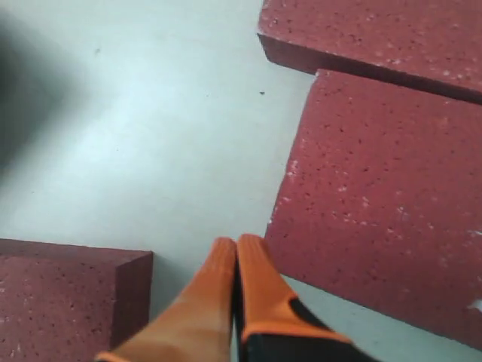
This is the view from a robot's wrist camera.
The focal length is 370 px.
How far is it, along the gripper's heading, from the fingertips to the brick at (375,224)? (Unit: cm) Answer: Around 7.8 centimetres.
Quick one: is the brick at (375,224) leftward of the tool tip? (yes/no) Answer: No.
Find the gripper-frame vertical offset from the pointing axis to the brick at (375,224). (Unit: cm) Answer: Down: 3.0 centimetres.
